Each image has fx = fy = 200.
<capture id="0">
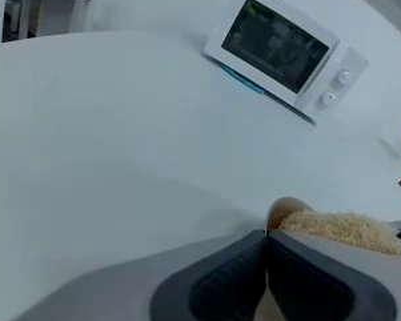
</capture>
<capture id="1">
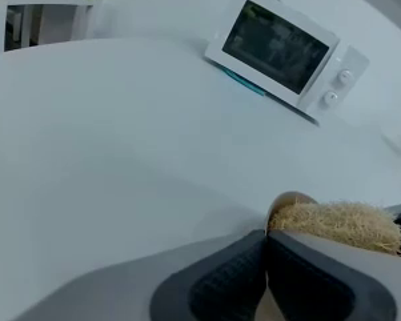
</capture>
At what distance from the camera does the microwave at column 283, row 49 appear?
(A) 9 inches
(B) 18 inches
(B) 18 inches

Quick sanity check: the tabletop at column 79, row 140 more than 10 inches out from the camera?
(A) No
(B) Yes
(A) No

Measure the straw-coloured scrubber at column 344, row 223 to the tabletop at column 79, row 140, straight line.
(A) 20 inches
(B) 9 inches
(B) 9 inches

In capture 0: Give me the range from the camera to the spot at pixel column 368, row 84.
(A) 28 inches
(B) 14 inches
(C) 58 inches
(A) 28 inches

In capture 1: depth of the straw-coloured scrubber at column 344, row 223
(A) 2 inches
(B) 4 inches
(B) 4 inches

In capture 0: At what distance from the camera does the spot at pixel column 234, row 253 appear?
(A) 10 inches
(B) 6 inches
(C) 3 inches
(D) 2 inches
(C) 3 inches

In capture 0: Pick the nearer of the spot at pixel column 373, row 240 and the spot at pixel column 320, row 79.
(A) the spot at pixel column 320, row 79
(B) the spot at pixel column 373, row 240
(B) the spot at pixel column 373, row 240

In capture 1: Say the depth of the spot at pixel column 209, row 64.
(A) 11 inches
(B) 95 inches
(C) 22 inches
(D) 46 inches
(C) 22 inches

